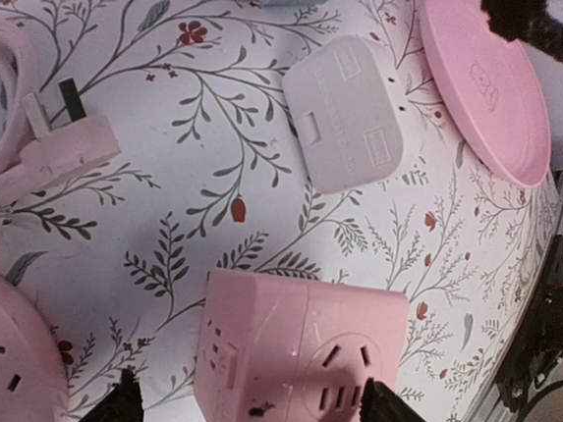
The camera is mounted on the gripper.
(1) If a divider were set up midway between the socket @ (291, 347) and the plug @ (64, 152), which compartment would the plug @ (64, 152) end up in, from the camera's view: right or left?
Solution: Left
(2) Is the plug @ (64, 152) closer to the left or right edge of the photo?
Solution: Left
